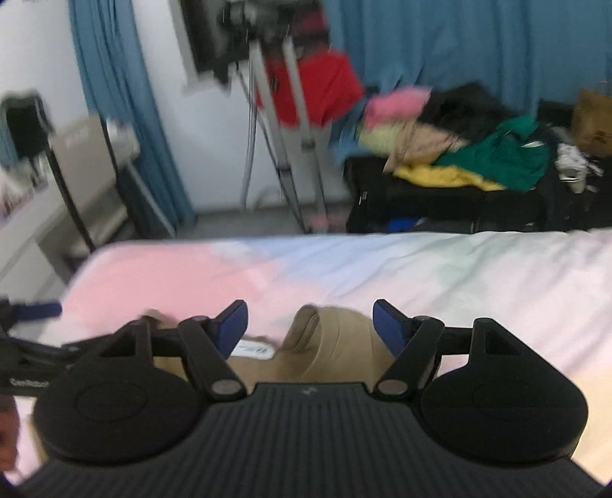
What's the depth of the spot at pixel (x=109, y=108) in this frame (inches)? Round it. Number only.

48

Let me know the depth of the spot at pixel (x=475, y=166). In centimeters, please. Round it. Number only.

74

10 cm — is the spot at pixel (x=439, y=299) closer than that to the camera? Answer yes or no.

no

